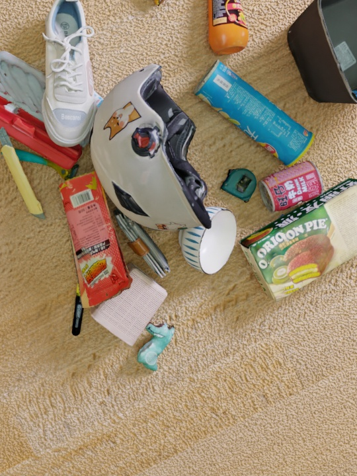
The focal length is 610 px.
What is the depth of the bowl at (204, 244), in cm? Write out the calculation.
Edges: (207, 207), (207, 274)
Real size across the line of sight ≈ 11.6 cm
Apparent size = 274 − 207 = 67 px
Distance from the camera = focal length × real size / apparent size = 610 × 11.6 / 67 = 105.6 cm
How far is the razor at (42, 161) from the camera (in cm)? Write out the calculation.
Edges: (14, 152), (78, 169)
Real size across the line of sight ≈ 11.2 cm
Apparent size = √((78 − 14)² + (169 − 152)²) = 66 px
Distance from the camera = focal length × real size / apparent size = 610 × 11.2 / 66 = 103.5 cm
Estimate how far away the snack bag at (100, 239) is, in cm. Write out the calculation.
Edges: (72, 178), (111, 298)
Real size across the line of sight ≈ 20.8 cm
Apparent size = √((111 − 72)² + (298 − 178)²) = 126 px
Distance from the camera = focal length × real size / apparent size = 610 × 20.8 / 126 = 100.7 cm
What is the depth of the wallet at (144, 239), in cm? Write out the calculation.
Edges: (114, 210), (166, 273)
Real size across the line of sight ≈ 14.0 cm
Apparent size = √((166 − 114)² + (273 − 210)²) = 82 px
Distance from the camera = focal length × real size / apparent size = 610 × 14.0 / 82 = 104.1 cm
